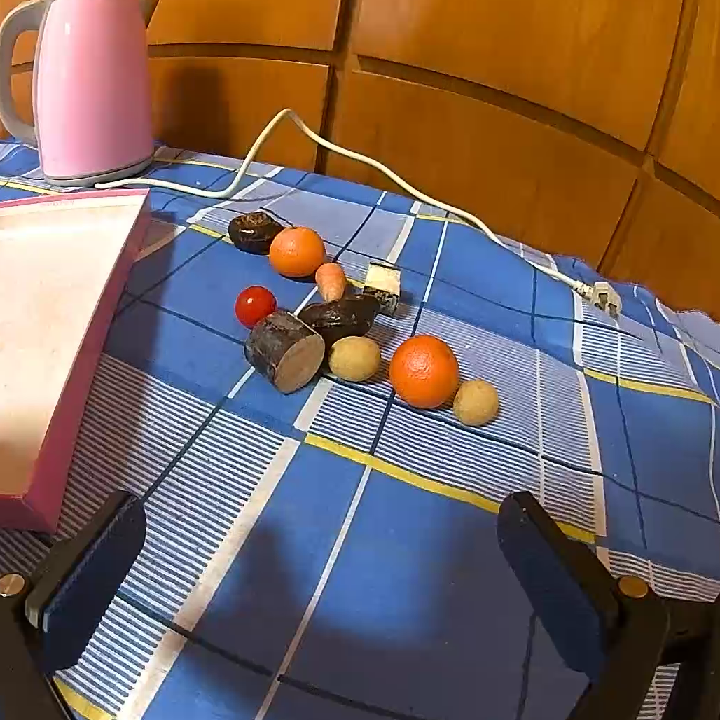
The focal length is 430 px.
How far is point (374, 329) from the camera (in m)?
0.288
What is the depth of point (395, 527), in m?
0.178
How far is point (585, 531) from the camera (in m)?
0.184
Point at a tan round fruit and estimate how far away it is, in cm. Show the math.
Location: (475, 403)
Opposite edges: (476, 379), (476, 426)
Size in pixels = 426 − 379 = 47 px
Physical size ≈ 2.6 cm
Depth = focal length × physical size / size in pixels = 430 × 2.6 / 47 = 23.8 cm
